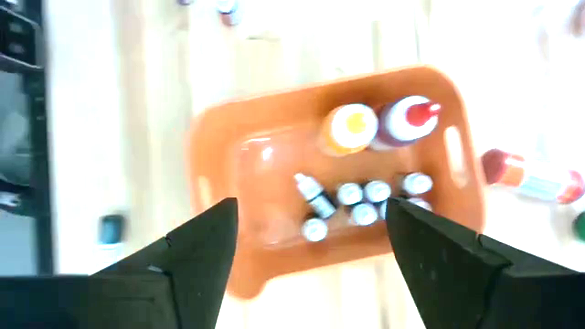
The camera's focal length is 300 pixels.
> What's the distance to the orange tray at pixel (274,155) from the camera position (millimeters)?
286 mm.
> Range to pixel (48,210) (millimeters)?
284 mm.
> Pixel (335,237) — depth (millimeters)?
281 mm.
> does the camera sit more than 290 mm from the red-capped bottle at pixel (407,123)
Nope.
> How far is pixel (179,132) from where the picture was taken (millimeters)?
288 mm.
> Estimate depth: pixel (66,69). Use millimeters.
287 mm.
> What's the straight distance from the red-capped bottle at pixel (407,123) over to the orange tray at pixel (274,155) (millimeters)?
133 mm.
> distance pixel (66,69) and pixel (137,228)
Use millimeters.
170 mm.
